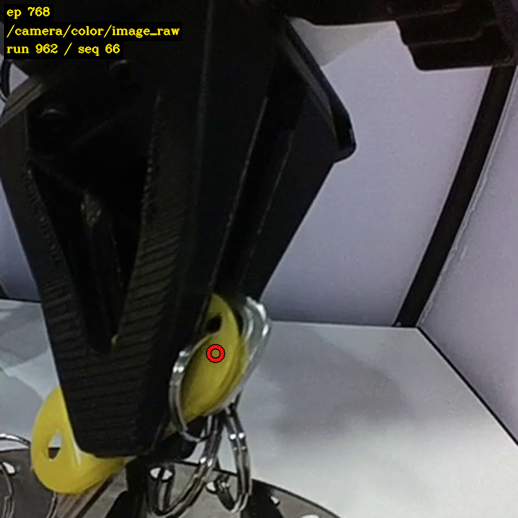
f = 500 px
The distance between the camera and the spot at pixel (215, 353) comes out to seven centimetres.
